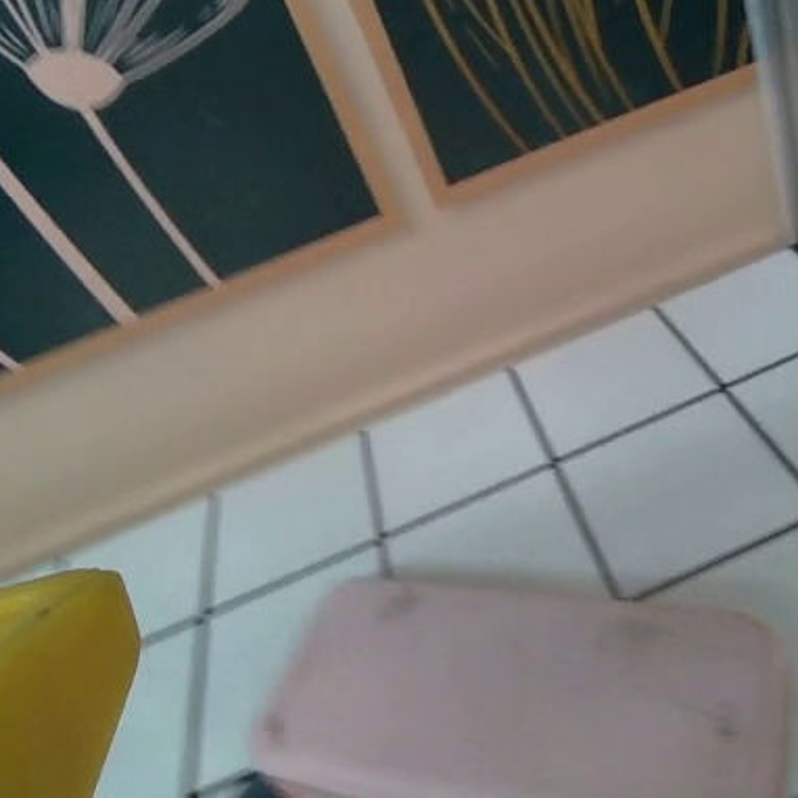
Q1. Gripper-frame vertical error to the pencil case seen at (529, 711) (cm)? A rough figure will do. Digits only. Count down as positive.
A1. 19

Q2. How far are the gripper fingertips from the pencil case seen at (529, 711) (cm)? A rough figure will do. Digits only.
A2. 23

